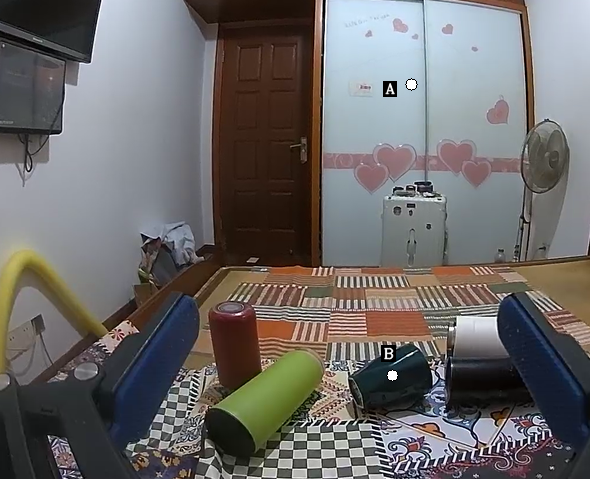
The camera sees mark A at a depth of 210.9 centimeters.
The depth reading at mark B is 39.1 centimeters.
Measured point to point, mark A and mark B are 217.6 centimeters apart.
